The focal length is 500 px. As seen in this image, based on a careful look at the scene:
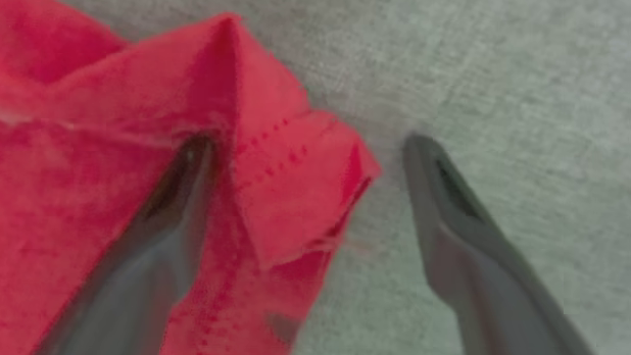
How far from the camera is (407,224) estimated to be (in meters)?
0.105

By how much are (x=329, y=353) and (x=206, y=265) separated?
0.037 metres

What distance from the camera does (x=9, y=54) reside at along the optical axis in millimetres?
72

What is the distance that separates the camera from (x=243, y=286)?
0.101 metres

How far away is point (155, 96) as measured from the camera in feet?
0.259

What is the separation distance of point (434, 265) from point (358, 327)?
33mm

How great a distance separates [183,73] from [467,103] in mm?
53

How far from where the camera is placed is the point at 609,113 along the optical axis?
104mm

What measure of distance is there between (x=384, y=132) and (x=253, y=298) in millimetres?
42

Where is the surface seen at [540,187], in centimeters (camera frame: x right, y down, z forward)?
(4.8, 0.2, 10.8)

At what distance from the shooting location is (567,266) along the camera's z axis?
0.119 meters

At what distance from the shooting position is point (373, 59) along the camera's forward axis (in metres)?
0.088

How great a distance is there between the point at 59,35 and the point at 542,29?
0.084 metres

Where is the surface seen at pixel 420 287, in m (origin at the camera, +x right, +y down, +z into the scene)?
(0.023, 0.023, 0.112)

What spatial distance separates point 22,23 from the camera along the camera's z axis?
0.070 m

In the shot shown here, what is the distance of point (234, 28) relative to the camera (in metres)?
0.076

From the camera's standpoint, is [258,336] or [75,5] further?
[258,336]

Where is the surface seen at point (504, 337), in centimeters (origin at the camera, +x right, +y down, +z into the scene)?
(2.6, 2.2, 7.2)

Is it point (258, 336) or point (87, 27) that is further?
point (258, 336)

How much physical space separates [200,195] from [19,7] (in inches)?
1.54

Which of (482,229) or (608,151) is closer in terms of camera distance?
(482,229)
